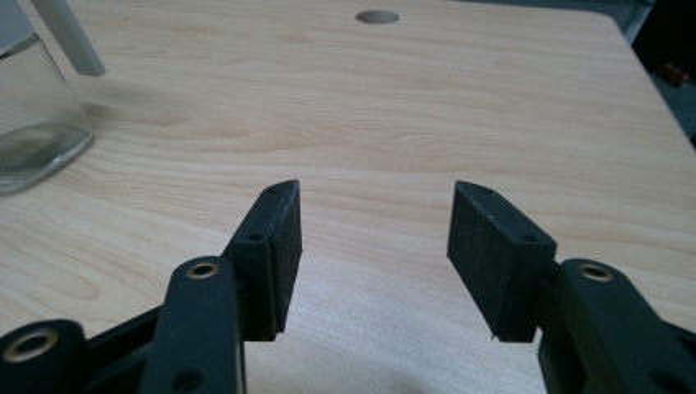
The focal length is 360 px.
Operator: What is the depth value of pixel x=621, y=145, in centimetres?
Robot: ~23.0 cm
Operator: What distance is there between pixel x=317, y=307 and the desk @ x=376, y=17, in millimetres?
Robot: ~368 mm
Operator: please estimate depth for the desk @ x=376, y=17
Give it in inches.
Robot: ~16.2 in
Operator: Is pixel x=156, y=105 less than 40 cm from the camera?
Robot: yes
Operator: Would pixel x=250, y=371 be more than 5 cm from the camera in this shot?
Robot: yes
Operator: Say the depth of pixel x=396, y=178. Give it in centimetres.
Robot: ~20.7 cm
